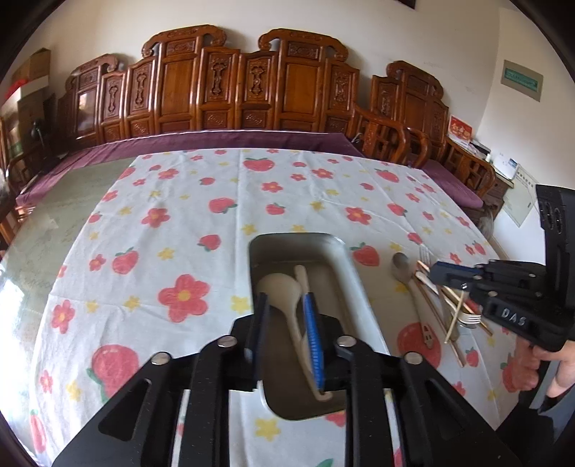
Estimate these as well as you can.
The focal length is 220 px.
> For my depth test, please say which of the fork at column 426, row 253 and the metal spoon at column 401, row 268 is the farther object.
The fork is deeper.
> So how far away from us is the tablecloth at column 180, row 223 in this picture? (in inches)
Approximately 13.8in.
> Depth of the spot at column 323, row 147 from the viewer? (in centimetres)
Looks like 98.8cm.
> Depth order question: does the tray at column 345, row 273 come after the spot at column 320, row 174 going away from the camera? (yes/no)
No.
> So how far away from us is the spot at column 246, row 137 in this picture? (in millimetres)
Roughly 985mm from the viewpoint.
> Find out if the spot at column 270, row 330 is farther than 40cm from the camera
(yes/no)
No.
